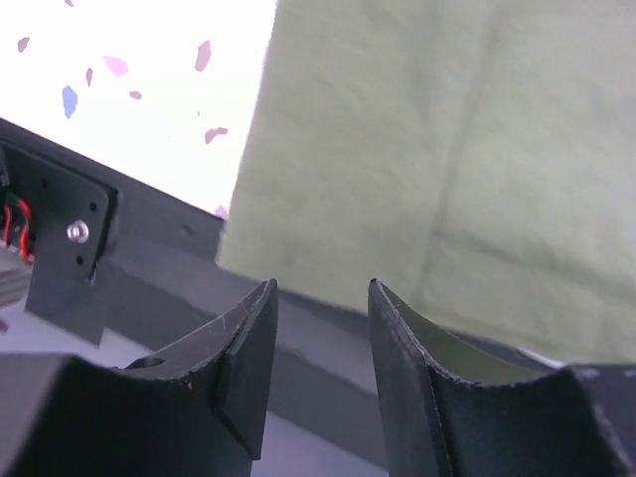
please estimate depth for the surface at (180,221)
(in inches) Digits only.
10.1

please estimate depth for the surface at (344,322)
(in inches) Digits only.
9.7

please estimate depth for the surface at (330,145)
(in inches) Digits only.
9.1

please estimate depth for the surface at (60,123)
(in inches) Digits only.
10.4

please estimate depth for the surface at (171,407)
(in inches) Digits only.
1.9

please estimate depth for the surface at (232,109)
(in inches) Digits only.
9.4

